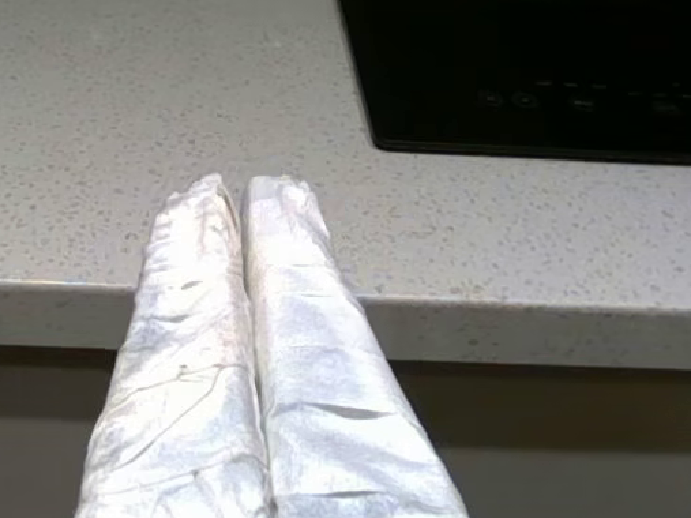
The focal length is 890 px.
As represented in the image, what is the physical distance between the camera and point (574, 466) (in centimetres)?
56.0

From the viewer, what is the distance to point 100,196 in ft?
1.37

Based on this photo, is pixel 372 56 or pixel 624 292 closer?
pixel 624 292

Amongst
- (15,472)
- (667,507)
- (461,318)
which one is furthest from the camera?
(667,507)

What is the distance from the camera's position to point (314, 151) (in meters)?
0.47

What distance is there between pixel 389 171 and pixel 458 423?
5.93 inches

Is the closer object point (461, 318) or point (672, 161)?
point (461, 318)

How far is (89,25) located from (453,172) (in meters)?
0.24

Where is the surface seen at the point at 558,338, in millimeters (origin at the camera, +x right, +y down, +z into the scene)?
(94, 37, 435)

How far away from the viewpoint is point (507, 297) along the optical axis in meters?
0.42

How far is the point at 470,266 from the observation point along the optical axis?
42.7 cm

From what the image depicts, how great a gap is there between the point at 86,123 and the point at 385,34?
7.98 inches

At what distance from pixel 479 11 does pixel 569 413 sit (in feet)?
0.85

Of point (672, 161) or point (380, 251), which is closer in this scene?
point (380, 251)

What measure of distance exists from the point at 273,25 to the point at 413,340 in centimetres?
24.5

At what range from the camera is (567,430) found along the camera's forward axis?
0.53 meters

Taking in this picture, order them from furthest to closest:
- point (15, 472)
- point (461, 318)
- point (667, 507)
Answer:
1. point (667, 507)
2. point (15, 472)
3. point (461, 318)

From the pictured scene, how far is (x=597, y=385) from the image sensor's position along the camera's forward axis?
1.668ft

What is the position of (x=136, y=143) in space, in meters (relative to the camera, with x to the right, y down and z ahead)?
(-0.109, -0.060, 0.453)

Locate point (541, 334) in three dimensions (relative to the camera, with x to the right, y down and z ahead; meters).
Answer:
(0.086, 0.034, 0.431)

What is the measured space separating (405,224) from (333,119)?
8.8 centimetres

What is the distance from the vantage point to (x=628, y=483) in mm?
576

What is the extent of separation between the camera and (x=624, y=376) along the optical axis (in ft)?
1.65
